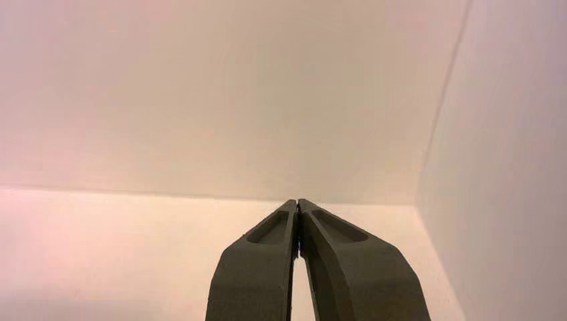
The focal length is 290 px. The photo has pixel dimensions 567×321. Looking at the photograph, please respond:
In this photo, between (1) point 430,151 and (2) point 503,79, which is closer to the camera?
(2) point 503,79

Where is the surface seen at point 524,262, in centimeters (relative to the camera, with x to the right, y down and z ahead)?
(33.2, 13.6, 38.1)

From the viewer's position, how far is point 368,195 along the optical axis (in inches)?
25.48

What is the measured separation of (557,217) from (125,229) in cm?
73.3

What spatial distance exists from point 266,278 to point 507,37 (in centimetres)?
50.5

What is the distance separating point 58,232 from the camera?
0.616m

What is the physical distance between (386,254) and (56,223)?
2.562 ft

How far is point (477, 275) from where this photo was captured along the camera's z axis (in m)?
0.463

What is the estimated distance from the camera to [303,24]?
0.474m

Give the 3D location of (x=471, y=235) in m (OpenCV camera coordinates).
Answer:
(0.324, 0.125, 0.476)

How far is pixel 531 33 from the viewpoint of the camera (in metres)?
0.364

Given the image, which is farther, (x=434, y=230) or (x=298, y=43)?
(x=434, y=230)

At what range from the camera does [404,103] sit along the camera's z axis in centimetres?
54.1

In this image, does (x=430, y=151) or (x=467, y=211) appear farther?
(x=430, y=151)

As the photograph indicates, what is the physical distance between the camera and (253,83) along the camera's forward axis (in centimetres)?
52.5

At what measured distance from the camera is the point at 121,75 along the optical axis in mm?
534

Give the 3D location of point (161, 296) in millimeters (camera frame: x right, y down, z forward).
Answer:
(-202, 232, 486)

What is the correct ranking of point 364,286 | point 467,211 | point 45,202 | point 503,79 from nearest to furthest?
point 364,286 < point 503,79 < point 467,211 < point 45,202

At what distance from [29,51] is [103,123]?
0.173 m

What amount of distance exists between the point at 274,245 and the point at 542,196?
0.425m

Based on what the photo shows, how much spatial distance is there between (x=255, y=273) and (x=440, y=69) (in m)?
0.568

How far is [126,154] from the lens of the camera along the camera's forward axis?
627 millimetres

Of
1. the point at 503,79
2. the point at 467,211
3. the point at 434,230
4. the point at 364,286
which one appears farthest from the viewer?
the point at 434,230
